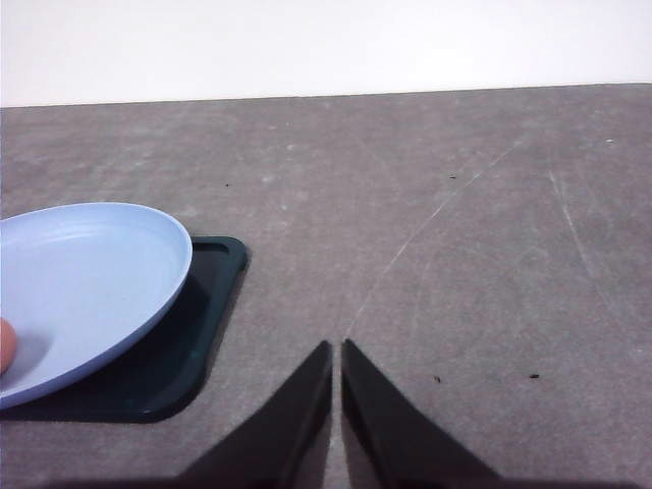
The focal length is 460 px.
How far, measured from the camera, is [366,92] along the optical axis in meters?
0.680

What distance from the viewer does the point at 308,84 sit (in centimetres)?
67.4

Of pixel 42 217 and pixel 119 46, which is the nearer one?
pixel 42 217

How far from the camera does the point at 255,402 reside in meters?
0.247

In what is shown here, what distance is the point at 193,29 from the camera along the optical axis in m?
0.634

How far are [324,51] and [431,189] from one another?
0.324 meters

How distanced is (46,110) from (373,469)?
779 mm

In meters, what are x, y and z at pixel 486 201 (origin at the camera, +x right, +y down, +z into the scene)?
(0.136, -0.038, 0.413)

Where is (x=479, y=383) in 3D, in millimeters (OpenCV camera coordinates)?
(79, 76, 252)

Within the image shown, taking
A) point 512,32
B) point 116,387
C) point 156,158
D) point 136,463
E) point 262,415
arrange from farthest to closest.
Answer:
point 512,32 > point 156,158 > point 116,387 > point 136,463 > point 262,415

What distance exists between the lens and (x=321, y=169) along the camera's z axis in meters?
0.482

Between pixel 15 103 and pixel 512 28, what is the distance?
730 mm

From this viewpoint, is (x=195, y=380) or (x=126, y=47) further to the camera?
(x=126, y=47)

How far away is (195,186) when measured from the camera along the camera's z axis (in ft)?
1.508

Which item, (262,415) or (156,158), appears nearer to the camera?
(262,415)

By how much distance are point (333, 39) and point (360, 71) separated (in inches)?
2.26

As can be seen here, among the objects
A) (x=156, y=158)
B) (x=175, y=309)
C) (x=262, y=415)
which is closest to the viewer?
(x=262, y=415)

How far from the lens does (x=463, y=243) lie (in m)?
0.360

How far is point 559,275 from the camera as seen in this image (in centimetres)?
32.5

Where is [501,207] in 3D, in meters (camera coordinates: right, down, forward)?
(0.146, -0.032, 0.404)

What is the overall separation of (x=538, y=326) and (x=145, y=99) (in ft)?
2.077

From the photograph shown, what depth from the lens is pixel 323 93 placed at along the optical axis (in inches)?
26.84

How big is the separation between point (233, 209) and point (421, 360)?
0.231 meters
